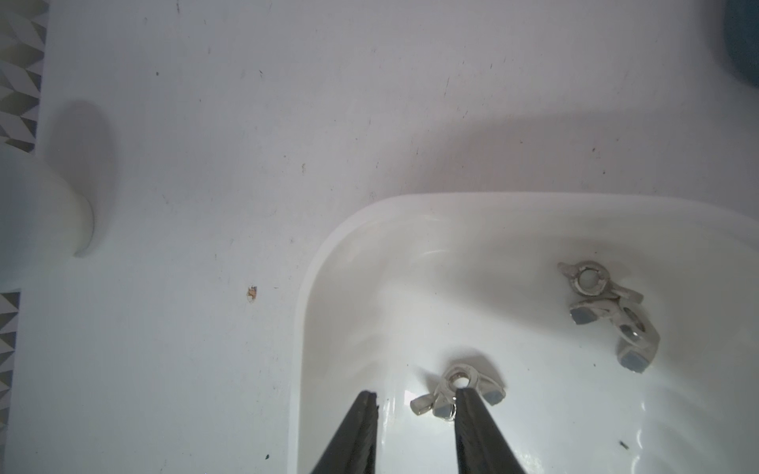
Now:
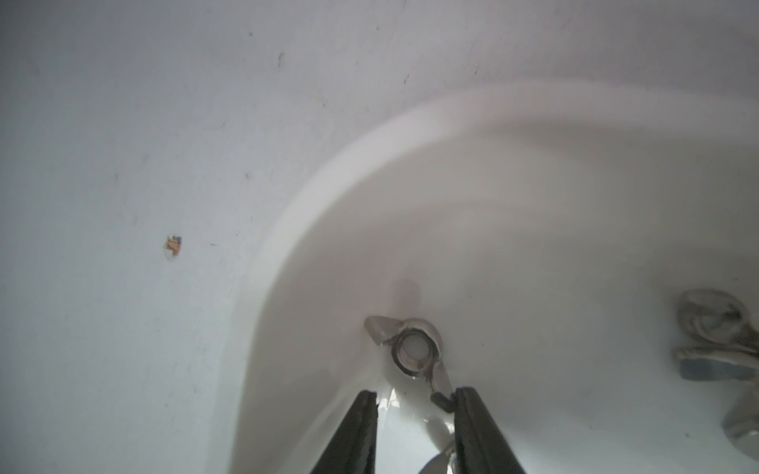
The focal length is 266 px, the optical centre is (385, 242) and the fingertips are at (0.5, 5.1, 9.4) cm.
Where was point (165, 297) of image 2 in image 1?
[250, 327]
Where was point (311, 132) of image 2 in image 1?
[326, 207]
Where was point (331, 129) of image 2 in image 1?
[338, 203]
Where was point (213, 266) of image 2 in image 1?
[277, 302]
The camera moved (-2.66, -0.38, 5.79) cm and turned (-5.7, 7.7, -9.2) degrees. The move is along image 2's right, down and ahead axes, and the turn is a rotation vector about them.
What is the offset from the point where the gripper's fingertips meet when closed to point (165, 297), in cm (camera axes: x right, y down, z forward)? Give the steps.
Match in image 1: (250, 327)
Lens distortion: small
With the camera's turn undone = (250, 327) rotated by (5.7, -7.7, 9.2) degrees = (195, 278)
Disparity in x = 195 − 165 = 30 px
Pixels from centre = 195 − 385 = -190 px
Depth = (focal length × move right − pixels from centre × move ahead) / disparity = (266 × (-2.66) − (-190) × 5.79) / 30 = (-707.56 − (-1100.1)) / 30 = 392.54 / 30 = 13.1 cm
Right of the camera ≈ -10.9 cm
Down from the camera ≈ 2.5 cm
From the fingertips = (right, down, depth) − fingertips = (-10.9, 2.5, 13.1) − (0.5, 5.1, 9.4) = (-11.4, -2.6, 3.7) cm
Between the fingers? no
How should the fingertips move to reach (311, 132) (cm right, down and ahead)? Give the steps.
Match in image 1: (326, 207)
Lens distortion: small
With the camera's turn undone = (326, 207) rotated by (5.7, -7.7, 9.2) degrees = (295, 165)
Disparity in y = 165 − 132 = 33 px
Pixels from centre = 165 − 242 = -77 px
Depth = (focal length × move down − pixels from centre × move ahead) / disparity = (266 × (-0.38) − (-77) × 5.79) / 33 = (-101.08 − (-445.83)) / 33 = 344.75 / 33 = 10.4 cm
Right of the camera ≈ -2.9 cm
Down from the camera ≈ -4.1 cm
From the fingertips = (right, down, depth) − fingertips = (-2.9, -4.1, 10.4) − (0.5, 5.1, 9.4) = (-3.4, -9.2, 1.0) cm
Between the fingers? no
